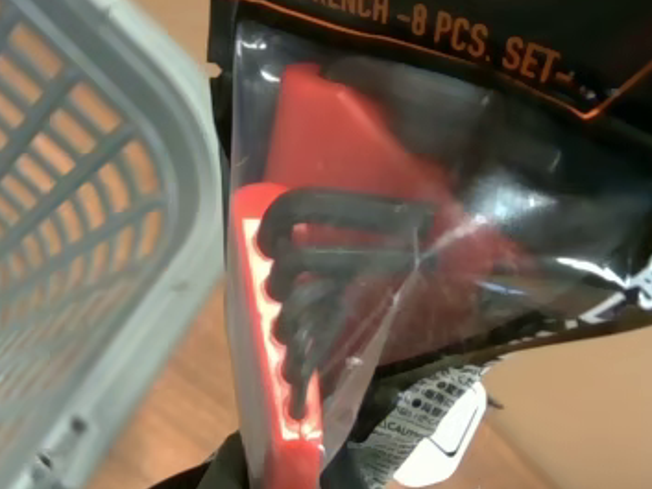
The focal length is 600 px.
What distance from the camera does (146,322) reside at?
208mm

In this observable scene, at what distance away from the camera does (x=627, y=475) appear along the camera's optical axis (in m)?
0.839

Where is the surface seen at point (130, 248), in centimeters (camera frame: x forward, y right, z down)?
(27.9, -9.3, 0.2)

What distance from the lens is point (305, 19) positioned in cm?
10.7

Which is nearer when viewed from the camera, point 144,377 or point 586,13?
point 586,13

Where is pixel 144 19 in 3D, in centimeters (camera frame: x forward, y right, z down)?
(25.9, -8.0, -9.9)

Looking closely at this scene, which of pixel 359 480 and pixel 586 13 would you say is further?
pixel 586 13

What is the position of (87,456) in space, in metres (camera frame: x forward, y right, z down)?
(0.176, -0.072, 0.065)

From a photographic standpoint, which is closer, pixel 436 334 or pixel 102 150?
pixel 436 334

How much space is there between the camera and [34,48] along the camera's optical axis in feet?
0.871

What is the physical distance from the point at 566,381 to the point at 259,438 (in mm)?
747

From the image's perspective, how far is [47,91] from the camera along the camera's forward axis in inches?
10.99

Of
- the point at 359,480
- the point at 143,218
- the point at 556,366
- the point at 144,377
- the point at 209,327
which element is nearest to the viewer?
the point at 359,480

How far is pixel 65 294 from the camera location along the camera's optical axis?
1.025 feet

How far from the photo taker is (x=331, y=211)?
10.1 centimetres

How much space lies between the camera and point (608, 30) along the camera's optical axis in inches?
3.84

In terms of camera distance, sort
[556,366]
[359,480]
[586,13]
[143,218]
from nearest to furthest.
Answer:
[359,480]
[586,13]
[143,218]
[556,366]

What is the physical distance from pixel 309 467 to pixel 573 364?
0.723 meters

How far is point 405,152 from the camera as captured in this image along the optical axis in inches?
4.16

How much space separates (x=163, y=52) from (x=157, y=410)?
33.8cm

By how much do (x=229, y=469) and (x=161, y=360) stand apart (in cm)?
13.7

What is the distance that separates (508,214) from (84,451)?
144mm
